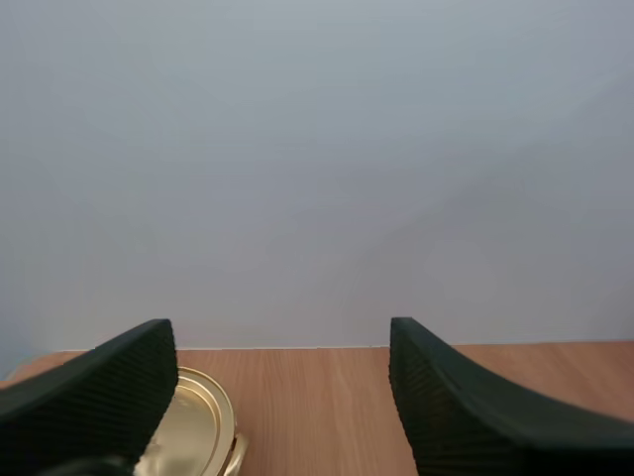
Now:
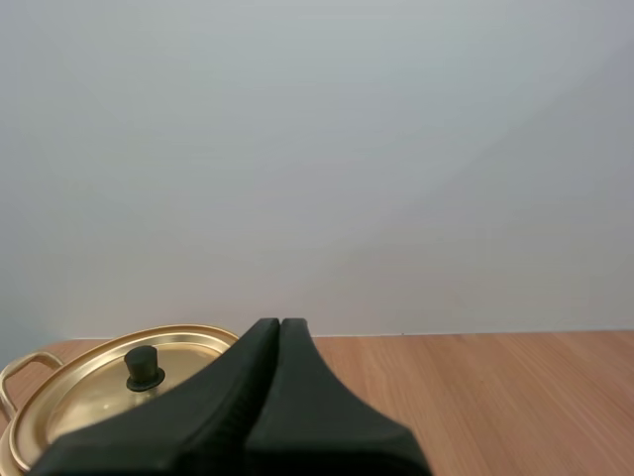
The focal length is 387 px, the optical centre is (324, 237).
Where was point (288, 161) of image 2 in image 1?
[265, 198]
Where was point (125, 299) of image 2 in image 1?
[109, 317]
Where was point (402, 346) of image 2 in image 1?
[369, 360]
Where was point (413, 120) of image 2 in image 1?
[389, 162]
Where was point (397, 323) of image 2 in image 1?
[366, 336]
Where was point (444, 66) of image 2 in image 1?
[423, 112]
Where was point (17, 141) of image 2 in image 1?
out of view
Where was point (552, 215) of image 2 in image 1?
[515, 248]
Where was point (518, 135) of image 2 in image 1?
[491, 177]
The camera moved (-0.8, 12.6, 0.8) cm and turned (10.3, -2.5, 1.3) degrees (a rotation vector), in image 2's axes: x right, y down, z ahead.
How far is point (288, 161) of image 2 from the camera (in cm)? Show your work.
In image 1: (265, 198)
Lens distortion: small
With the camera's turn undone = (265, 198) rotated by (-10.3, 2.5, -1.3) degrees = (282, 269)
Parallax in y = 269 - 161 = 108 px
Pixels from centre = 269 - 237 = 32 px
Depth = (focal length · move down - pixels from centre · move ahead) / parallax = (387 · 12.6 - 32 · 0.8) / 108 = (4876.2 - 25.6) / 108 = 4850.6 / 108 = 44.9 cm
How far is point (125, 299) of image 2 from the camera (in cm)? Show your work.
In image 1: (109, 317)
Lens distortion: small
With the camera's turn undone = (109, 317) rotated by (-10.3, 2.5, -1.3) degrees = (122, 395)
Parallax in y = 395 - 299 = 96 px
Pixels from centre = 395 - 237 = 158 px
Depth = (focal length · move down - pixels from centre · move ahead) / parallax = (387 · 12.6 - 158 · 0.8) / 96 = (4876.2 - 126.4) / 96 = 4749.8 / 96 = 49.5 cm
